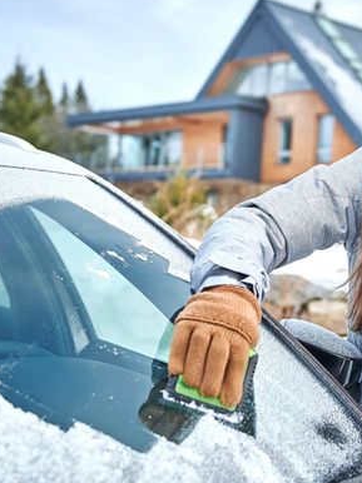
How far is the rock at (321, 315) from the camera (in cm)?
543.8
